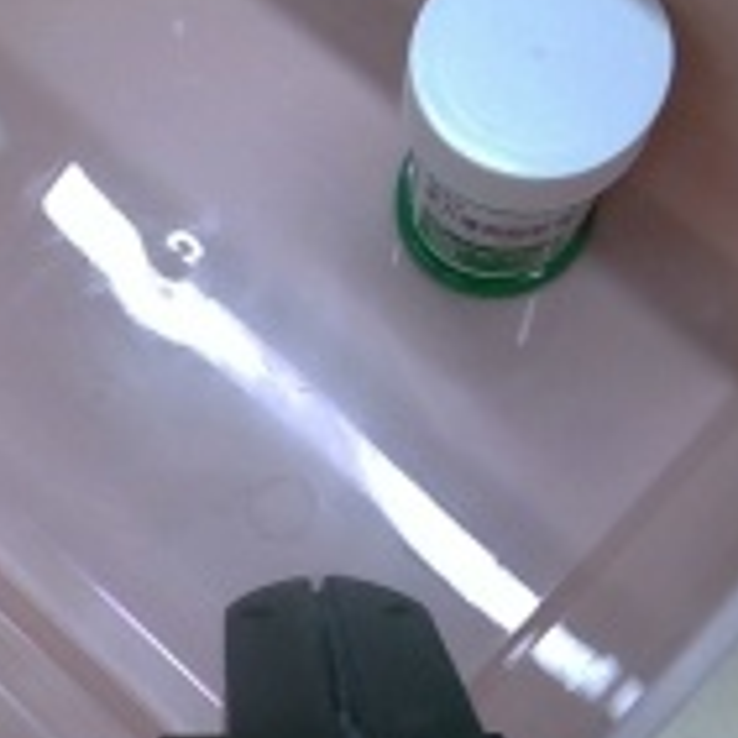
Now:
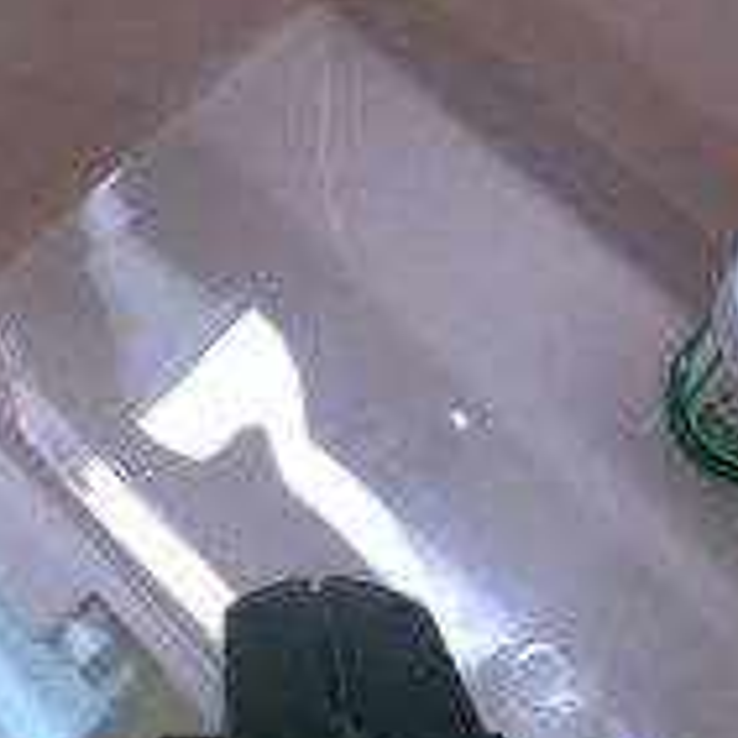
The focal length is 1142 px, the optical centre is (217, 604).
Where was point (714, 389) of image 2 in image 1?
[423, 187]
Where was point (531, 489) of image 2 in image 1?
[259, 314]
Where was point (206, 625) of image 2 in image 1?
out of view
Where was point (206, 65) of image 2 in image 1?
out of view
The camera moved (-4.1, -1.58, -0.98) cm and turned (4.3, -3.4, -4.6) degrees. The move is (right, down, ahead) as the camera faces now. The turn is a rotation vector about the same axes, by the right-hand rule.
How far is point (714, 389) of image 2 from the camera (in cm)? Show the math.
In image 1: (423, 187)
Lens distortion: small
Corrected for the turn = (423, 187) rotated by (-4.3, 3.4, 4.6) degrees = (517, 297)
Disparity in x = 517 - 714 = -197 px
Pixels from centre = 517 - 217 = 300 px
Depth = (focal length * move right - pixels from centre * move ahead) / disparity = (1142 * (-4.1) - 300 * (-0.98)) / (-197) = (-4682.2 - (-294)) / (-197) = -4388.2 / (-197) = 22.3 cm
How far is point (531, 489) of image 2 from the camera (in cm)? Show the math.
In image 1: (259, 314)
Lens distortion: small
Corrected for the turn = (259, 314) rotated by (-4.3, 3.4, 4.6) degrees = (345, 409)
Disparity in x = 345 - 531 = -186 px
Pixels from centre = 345 - 217 = 128 px
Depth = (focal length * move right - pixels from centre * move ahead) / disparity = (1142 * (-4.1) - 128 * (-0.98)) / (-186) = (-4682.2 - (-125.44)) / (-186) = -4556.76 / (-186) = 24.5 cm
